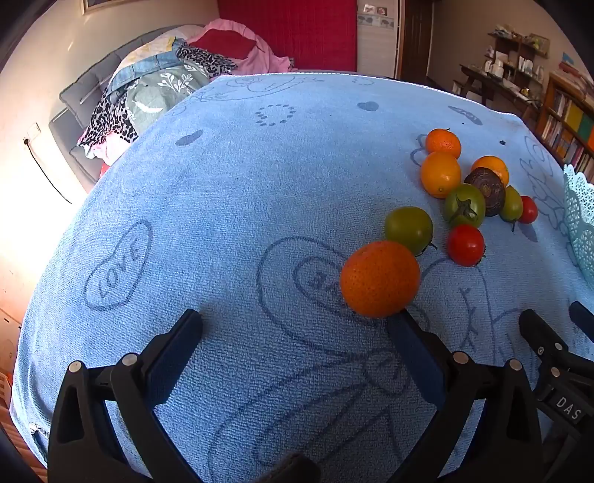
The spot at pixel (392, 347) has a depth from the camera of 100 mm.
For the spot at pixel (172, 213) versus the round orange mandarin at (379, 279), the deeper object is the spot at pixel (172, 213).
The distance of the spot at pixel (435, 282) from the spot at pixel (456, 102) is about 455 mm.
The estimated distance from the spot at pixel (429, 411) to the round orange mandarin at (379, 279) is 78 mm.
